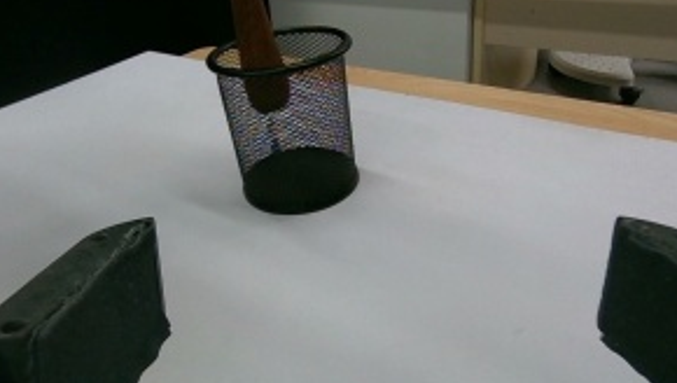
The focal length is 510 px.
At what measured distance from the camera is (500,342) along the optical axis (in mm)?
231

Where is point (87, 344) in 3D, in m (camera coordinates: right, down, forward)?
(-0.035, 0.022, 0.070)

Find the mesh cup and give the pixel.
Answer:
[292,122]

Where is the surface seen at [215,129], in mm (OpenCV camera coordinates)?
(-111, -56, 462)

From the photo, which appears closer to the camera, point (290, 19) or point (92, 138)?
point (92, 138)

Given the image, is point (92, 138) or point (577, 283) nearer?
point (577, 283)

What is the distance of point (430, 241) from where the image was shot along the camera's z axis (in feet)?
0.974

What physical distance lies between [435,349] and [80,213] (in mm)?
271

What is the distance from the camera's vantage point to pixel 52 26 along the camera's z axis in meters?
1.048

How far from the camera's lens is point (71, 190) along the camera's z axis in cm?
39.3

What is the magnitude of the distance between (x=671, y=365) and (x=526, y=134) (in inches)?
13.29

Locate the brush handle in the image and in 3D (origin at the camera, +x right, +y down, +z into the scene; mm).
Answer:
(253, 26), at (-52, -101, 315)

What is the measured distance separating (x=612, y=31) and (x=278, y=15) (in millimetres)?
1095

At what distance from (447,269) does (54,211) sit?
283 mm

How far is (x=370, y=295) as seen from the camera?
0.869ft

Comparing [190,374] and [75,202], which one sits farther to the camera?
[75,202]

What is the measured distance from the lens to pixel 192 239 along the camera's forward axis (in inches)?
12.67

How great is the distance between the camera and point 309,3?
5.746 feet

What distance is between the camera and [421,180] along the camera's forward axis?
35.3 cm
